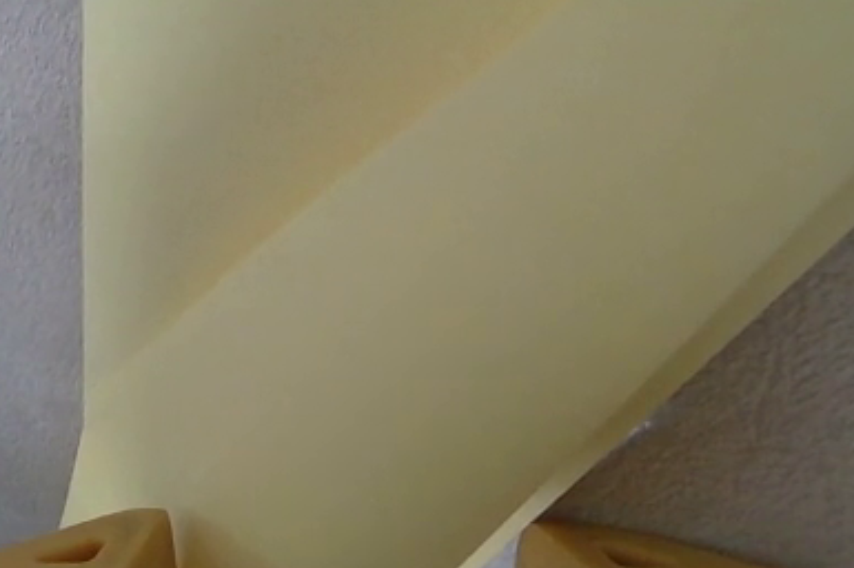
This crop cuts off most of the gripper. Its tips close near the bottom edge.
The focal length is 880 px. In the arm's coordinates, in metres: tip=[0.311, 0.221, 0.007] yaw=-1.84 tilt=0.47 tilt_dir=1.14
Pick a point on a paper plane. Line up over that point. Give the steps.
Paper plane: at (495, 282)
Going straight down, the gripper lands at: (362, 547)
Error right in the image ≈ 0.013 m
Error up in the image ≈ 0.035 m
Image right, in the arm's axes = (cos(yaw), sin(yaw)) = (cos(-1.84), sin(-1.84)) = (-0.266, -0.964)
Image up, in the arm's axes = (-sin(yaw), cos(yaw)) = (0.964, -0.266)
Move = error right × image right + error up × image up = 0.013 × (-0.266, -0.964) + 0.035 × (0.964, -0.266) = (0.030, -0.022) m
Target = tip + move = (0.311, 0.221) + (0.030, -0.022) = (0.341, 0.199) m
Length of the move = √(0.030² + (-0.022)²) = 0.037 m
Lined up before the move (within 0.02 m)? 0.037 ≥ 0.02, so no
